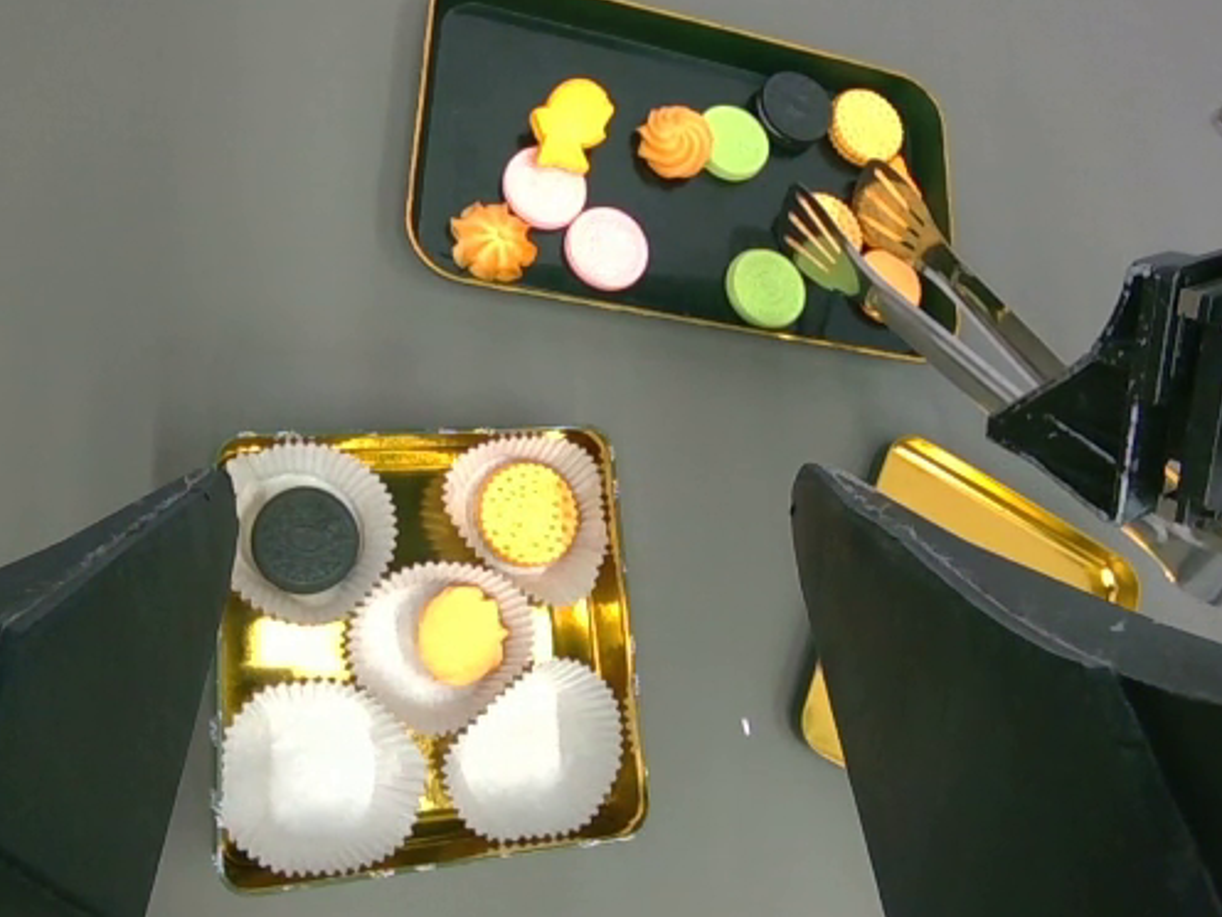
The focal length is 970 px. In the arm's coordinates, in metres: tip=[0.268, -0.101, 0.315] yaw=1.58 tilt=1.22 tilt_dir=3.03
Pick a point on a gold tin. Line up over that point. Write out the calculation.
Gold tin: pixel (264, 649)
Where the gripper would land: (323, 618)
Error right in the picture ≈ -0.023 m
Error up in the picture ≈ -0.013 m
Picture right, in the arm's axes = (cos(yaw), sin(yaw)) = (cos(1.58), sin(1.58)) = (-0.009, 1.000)
Picture up, in the arm's axes = (-sin(yaw), cos(yaw)) = (-1.000, -0.009)
Move = error right · picture right + error up · picture up = -0.023 · (-0.009, 1.000) + (-0.013) · (-1.000, -0.009) = (0.013, -0.023) m
Target = tip + move = (0.268, -0.101) + (0.013, -0.023) = (0.281, -0.124) m
Length of the move = √(0.013² + (-0.023)²) = 0.026 m
Lined up before the move (within 0.02 m)? 0.026 ≥ 0.02, so no
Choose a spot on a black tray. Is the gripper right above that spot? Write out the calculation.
Black tray: pixel (511, 33)
Where the gripper would land: (323, 618)
Error right in the picture ≈ 0.084 m
Error up in the picture ≈ 0.314 m
Picture right, in the arm's axes = (cos(yaw), sin(yaw)) = (cos(1.58), sin(1.58)) = (-0.009, 1.000)
Picture up, in the arm's axes = (-sin(yaw), cos(yaw)) = (-1.000, -0.009)
Move = error right · picture right + error up · picture up = 0.084 · (-0.009, 1.000) + 0.314 · (-1.000, -0.009) = (-0.315, 0.081) m
Target = tip + move = (0.268, -0.101) + (-0.315, 0.081) = (-0.047, -0.020) m
Length of the move = √((-0.315)² + 0.081²) = 0.325 m
Lined up (within 0.02 m)? 0.325 ≥ 0.02, so no
